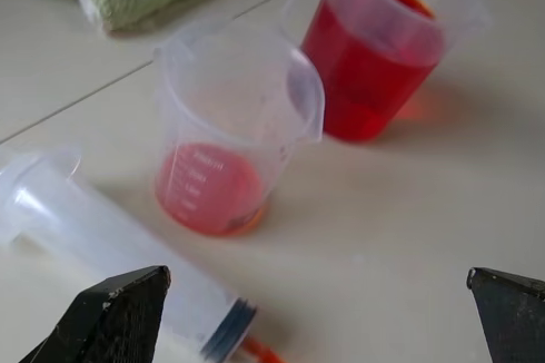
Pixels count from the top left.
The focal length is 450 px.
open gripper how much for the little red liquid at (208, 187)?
2.3 inches
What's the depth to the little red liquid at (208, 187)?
8.7 inches
